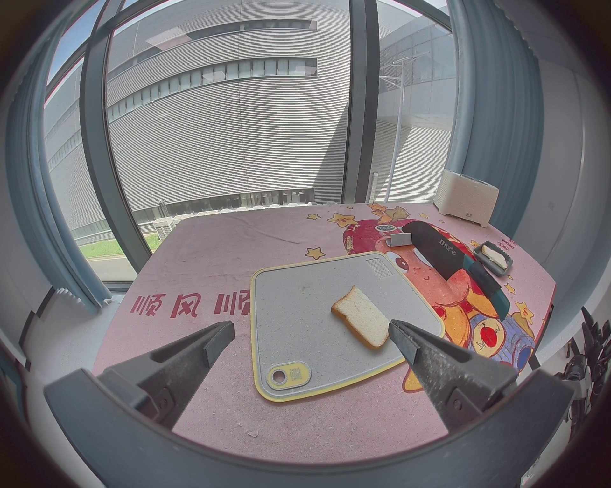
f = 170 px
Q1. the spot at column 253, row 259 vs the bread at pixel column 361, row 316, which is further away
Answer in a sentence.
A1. Out of the spot at column 253, row 259 and the bread at pixel column 361, row 316, the one further from the camera is the spot at column 253, row 259.

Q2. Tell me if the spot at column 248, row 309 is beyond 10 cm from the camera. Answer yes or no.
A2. yes

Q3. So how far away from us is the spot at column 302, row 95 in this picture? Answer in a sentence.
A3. The depth of the spot at column 302, row 95 is 58.8 cm.

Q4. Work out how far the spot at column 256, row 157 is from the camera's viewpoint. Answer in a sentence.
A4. Relative to the camera, the spot at column 256, row 157 sits at a depth of 73.3 cm.

